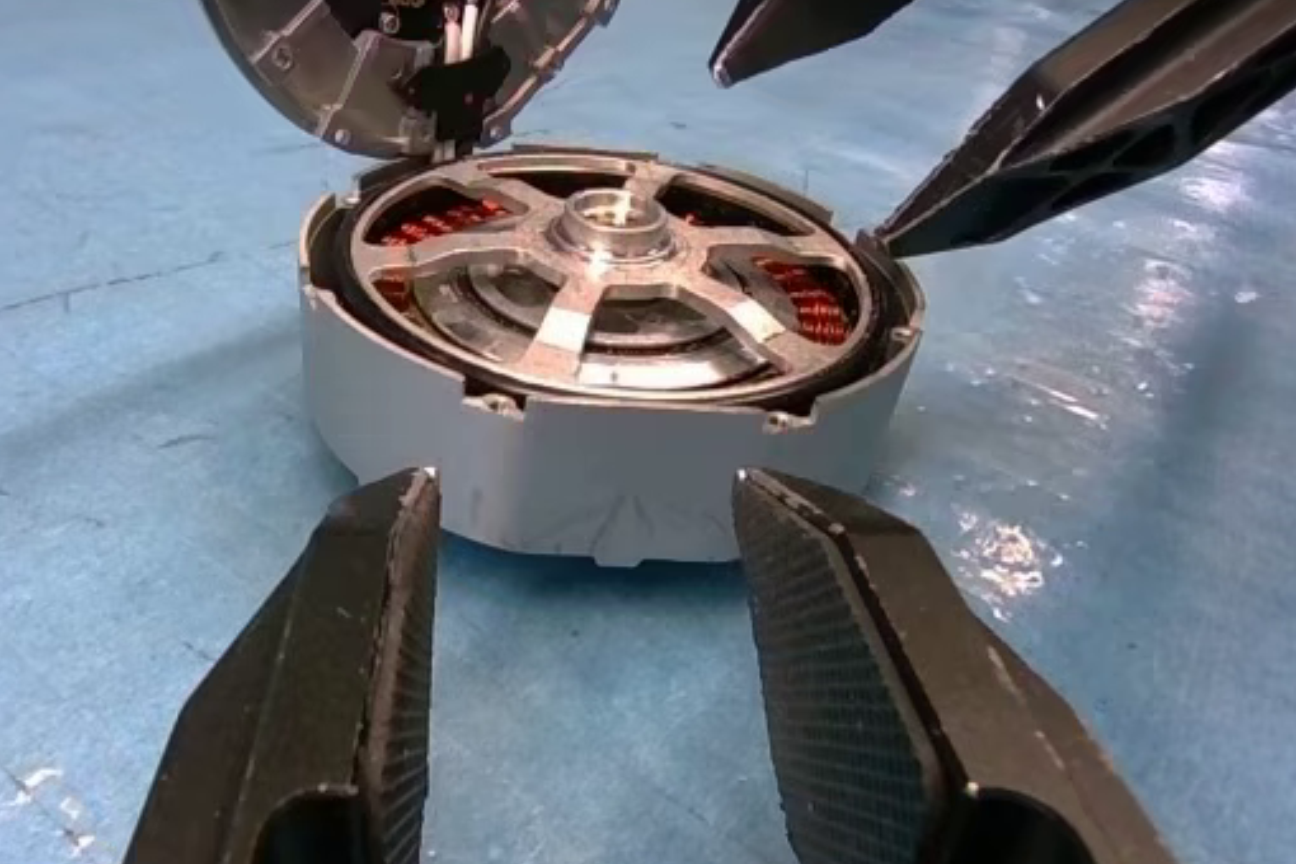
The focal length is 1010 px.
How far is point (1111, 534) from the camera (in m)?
0.16
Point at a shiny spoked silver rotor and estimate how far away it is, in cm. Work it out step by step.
Position in the image: (590, 288)
Endpoints: (350, 256), (869, 296)
Span in the image = √((869 - 350)² + (296 - 256)²) = 521 px
Physical span ≈ 7.5 cm
Distance from the camera = focal length × physical span / span in the image = 1010 × 7.5 / 521 = 14.5 cm
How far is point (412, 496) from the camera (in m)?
0.09
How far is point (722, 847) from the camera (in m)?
0.11
